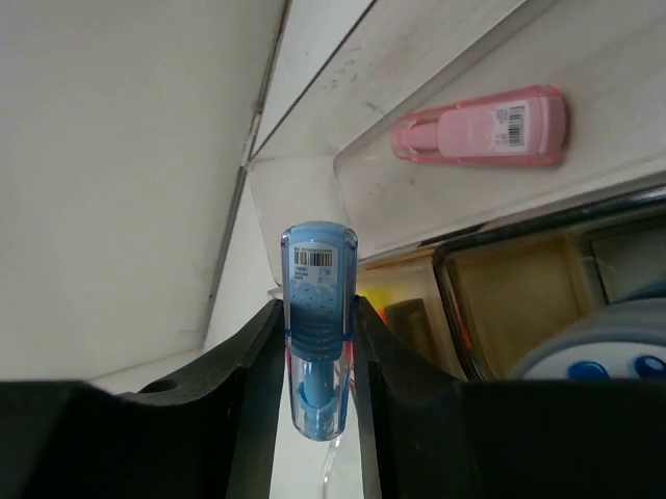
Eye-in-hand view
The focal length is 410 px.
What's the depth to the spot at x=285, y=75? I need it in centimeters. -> 32.0 cm
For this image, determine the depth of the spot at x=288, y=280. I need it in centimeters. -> 13.9 cm
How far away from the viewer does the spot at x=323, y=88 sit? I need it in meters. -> 0.165 m
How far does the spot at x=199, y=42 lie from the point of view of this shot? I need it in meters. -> 0.323 m
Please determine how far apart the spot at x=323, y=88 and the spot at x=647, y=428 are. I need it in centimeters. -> 15.8 cm
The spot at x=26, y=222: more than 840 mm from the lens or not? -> nope
